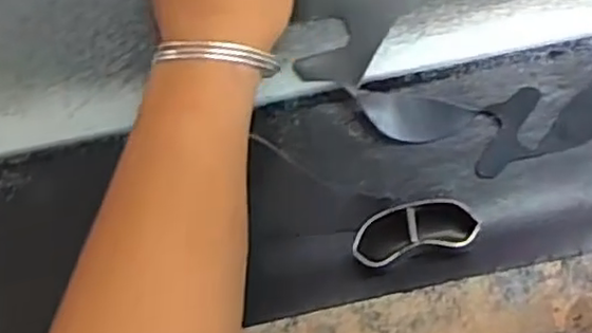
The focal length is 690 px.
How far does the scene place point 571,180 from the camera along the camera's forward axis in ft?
1.421

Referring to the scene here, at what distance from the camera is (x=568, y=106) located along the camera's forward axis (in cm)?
43.8

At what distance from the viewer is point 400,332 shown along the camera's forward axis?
0.448m

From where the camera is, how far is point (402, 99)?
43.6 centimetres

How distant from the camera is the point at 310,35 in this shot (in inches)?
17.03

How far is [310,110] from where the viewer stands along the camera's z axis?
0.471 m

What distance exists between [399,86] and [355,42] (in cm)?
4.9

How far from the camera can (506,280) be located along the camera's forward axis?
0.436 metres

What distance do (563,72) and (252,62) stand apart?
211mm

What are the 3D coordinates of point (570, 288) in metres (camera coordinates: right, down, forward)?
(0.179, 0.080, 0.429)

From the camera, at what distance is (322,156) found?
0.467 m

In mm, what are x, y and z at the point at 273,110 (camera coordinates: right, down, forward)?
(-12, -38, 473)

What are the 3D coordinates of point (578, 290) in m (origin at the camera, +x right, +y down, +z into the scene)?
(0.184, 0.082, 0.428)

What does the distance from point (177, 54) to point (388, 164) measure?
0.157 meters

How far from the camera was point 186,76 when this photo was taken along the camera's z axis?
0.362 m
